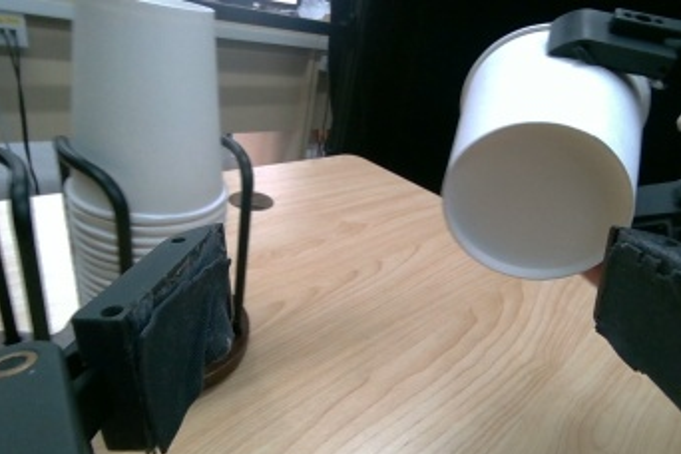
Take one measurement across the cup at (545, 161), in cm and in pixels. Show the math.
Physical size ≈ 7.9 cm
Edge pixels: (522, 278), (566, 61)
Size in pixels = √((566 − 522)² + (278 − 61)²) = 221 px
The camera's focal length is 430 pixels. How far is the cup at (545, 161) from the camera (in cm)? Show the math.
Distance = focal length × physical size ÷ size in pixels = 430 × 7.9 ÷ 221 = 15.4 cm
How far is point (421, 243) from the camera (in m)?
0.472
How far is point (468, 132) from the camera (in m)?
0.147
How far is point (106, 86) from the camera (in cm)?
17.3
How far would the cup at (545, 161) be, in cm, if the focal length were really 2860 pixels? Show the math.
Distance = focal length × physical size ÷ size in pixels = 2860 × 7.9 ÷ 221 = 102.2 cm
